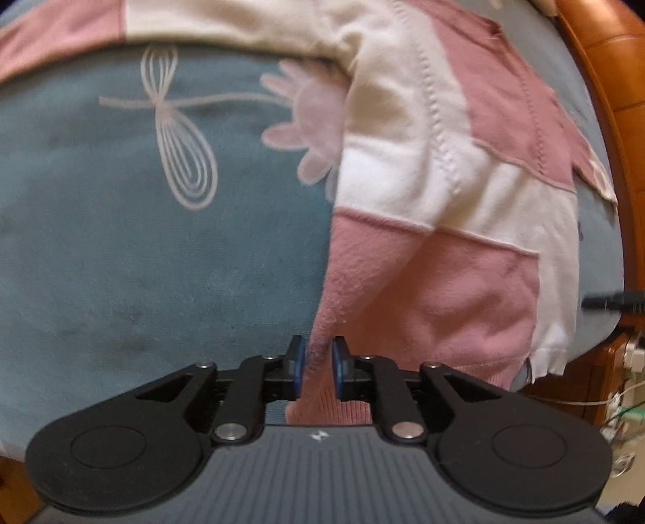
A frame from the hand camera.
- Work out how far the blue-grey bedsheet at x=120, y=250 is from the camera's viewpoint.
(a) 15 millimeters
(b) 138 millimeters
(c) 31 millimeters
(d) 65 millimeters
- (b)
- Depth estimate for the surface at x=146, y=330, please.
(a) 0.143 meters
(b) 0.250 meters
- (a)
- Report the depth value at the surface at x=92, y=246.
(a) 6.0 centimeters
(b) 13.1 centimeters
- (b)
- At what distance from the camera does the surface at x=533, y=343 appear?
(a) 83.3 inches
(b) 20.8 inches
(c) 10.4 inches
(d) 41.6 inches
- (c)
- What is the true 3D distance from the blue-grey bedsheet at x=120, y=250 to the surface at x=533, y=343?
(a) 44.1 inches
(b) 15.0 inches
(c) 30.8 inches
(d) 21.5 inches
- (b)
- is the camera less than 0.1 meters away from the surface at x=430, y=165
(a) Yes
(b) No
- (b)
